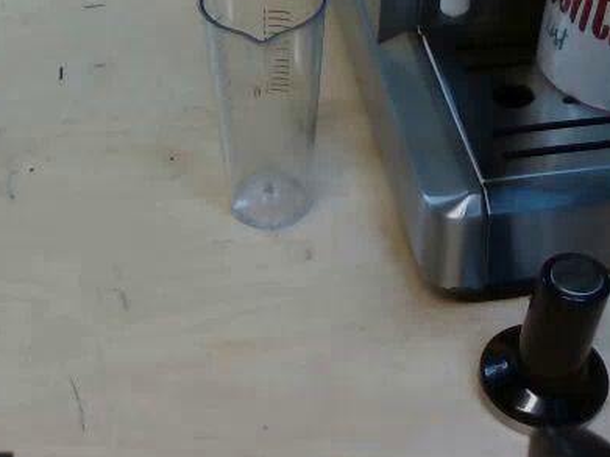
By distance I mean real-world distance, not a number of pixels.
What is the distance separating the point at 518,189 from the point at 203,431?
160mm

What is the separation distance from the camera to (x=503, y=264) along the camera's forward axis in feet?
1.329

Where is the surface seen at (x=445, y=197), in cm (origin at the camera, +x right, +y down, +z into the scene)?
(5.7, -1.2, 39.3)

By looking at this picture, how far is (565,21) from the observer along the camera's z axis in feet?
1.366

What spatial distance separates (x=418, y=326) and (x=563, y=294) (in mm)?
89

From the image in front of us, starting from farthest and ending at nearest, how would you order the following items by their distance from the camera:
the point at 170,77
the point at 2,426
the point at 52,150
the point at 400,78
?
the point at 170,77, the point at 52,150, the point at 400,78, the point at 2,426

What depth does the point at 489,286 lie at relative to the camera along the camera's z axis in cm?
41.9

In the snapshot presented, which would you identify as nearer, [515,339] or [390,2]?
[515,339]

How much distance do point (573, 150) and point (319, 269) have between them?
120 millimetres

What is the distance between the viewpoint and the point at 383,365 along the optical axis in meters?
0.397

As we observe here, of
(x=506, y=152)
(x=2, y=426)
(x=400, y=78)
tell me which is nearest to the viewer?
(x=2, y=426)

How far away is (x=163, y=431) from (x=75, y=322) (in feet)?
0.234

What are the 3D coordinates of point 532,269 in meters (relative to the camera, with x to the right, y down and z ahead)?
(0.096, 0.018, 0.410)

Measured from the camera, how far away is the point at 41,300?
42.0cm

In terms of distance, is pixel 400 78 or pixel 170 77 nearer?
pixel 400 78

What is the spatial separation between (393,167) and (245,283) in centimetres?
8.7

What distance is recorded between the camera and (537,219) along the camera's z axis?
1.282 ft

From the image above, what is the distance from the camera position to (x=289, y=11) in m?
0.407

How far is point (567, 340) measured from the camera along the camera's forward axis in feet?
1.144

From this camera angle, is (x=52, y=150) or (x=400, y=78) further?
(x=52, y=150)

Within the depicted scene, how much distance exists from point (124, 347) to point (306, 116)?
12.7 cm

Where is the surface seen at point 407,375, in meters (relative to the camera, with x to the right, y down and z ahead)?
(0.043, 0.061, 0.394)

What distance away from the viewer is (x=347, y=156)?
19.30 inches
